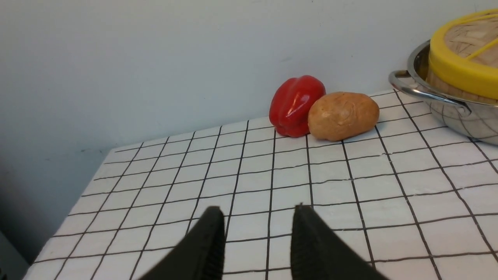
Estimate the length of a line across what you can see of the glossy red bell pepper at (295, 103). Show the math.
Real size ≈ 9.2 cm
Edges: (282, 135), (307, 75)
Apparent size = sqrt((307 - 282)^2 + (135 - 75)^2) = 65 px
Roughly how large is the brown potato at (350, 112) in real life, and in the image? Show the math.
Real size ≈ 9.1 cm
Edges: (308, 123), (378, 106)
Apparent size = sqrt((378 - 308)^2 + (123 - 106)^2) = 72 px
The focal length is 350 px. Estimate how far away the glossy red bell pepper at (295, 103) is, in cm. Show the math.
Depth = focal length * real size / apparent size = 350 * 9.2 / 65 = 49.5 cm
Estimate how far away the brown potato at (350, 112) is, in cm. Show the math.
Depth = focal length * real size / apparent size = 350 * 9.1 / 72 = 44.2 cm
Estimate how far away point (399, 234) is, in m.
0.322
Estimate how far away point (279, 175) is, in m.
0.439
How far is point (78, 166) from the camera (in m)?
0.663
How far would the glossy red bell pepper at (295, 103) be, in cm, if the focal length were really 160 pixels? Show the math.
Depth = focal length * real size / apparent size = 160 * 9.2 / 65 = 22.6 cm
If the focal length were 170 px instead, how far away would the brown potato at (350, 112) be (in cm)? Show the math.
Depth = focal length * real size / apparent size = 170 * 9.1 / 72 = 21.5 cm
